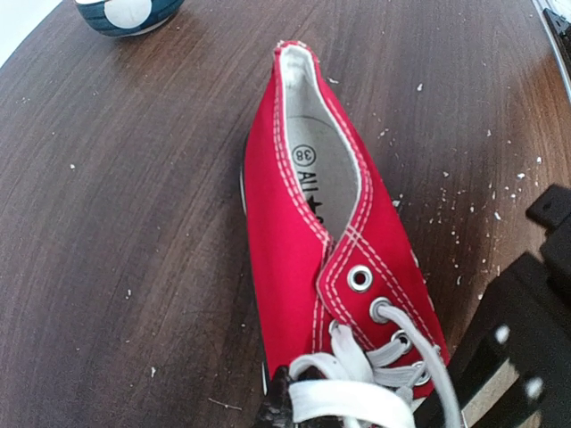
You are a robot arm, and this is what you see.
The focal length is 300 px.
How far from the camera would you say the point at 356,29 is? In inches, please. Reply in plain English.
The point at 356,29 has a depth from the camera of 9 in.
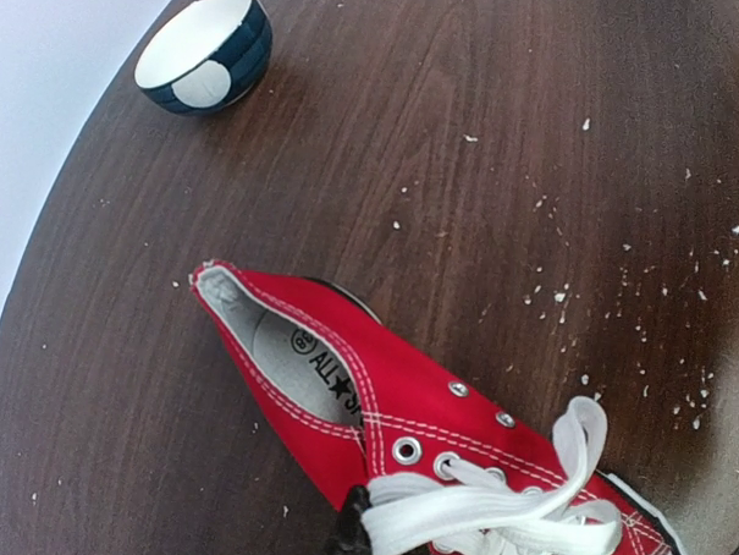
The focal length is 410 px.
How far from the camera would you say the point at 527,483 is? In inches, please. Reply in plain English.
The point at 527,483 has a depth from the camera of 5 in.
